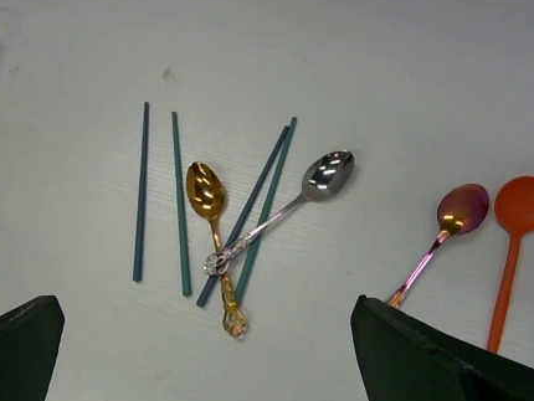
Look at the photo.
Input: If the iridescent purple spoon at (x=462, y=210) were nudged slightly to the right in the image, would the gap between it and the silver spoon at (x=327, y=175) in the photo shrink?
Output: no
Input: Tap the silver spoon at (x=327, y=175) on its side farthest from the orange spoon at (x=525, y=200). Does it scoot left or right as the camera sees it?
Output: right
